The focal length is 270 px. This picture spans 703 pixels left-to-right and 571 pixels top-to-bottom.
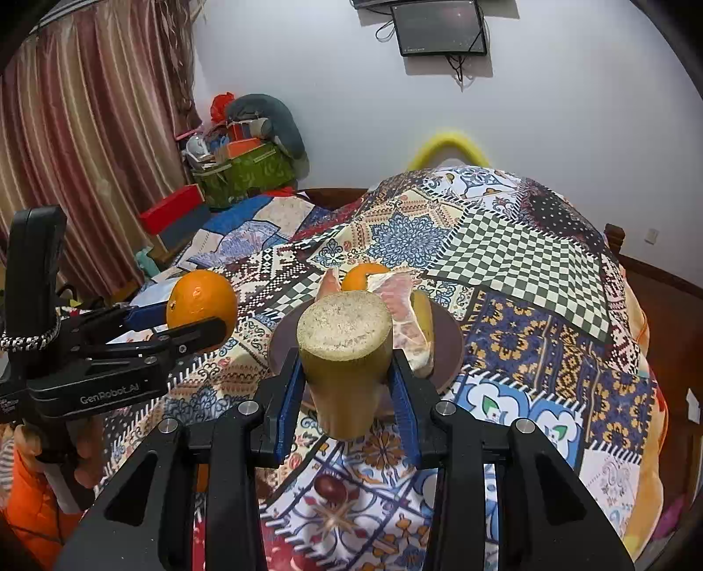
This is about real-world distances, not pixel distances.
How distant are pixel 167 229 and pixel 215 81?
1389mm

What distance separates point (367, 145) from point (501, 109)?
0.745 m

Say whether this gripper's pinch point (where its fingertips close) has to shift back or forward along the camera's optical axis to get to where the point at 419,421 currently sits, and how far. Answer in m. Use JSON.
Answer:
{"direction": "back", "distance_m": 0.058}

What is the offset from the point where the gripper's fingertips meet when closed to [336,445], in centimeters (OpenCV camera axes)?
(-0.6, 8.8, 6.6)

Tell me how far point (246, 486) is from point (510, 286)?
327 mm

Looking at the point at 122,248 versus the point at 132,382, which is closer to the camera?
the point at 132,382

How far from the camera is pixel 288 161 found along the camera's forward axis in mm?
1585

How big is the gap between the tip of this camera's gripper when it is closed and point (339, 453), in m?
0.110

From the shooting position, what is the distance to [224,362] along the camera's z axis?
0.270 m

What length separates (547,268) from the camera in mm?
302

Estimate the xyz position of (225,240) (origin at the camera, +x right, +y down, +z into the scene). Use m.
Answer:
(-0.405, -0.173, 0.867)

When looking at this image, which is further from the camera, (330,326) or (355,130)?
(355,130)

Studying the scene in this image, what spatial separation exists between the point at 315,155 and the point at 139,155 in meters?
1.166

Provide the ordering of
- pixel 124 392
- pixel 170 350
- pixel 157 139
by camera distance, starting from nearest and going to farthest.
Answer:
pixel 124 392
pixel 170 350
pixel 157 139

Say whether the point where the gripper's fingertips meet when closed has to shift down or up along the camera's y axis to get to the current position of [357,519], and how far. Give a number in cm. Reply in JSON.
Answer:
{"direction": "down", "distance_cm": 12.6}

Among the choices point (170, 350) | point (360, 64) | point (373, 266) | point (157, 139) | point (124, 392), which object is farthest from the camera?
point (157, 139)

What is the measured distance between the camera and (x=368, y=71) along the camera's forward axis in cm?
101.7

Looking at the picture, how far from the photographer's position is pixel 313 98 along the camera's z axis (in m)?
1.249

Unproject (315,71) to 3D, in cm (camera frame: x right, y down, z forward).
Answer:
(-15.3, -119.6, 111.8)

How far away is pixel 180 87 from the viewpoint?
125.8 cm

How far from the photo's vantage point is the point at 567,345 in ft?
0.672

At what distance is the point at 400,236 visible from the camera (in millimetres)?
425

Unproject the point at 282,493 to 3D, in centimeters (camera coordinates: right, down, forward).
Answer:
(-4.8, 16.1, 16.9)

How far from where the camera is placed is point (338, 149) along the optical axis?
1427 millimetres

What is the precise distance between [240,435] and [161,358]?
0.248 feet

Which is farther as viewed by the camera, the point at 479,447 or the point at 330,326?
the point at 330,326

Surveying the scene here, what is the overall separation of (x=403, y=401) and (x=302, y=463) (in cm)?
15.8
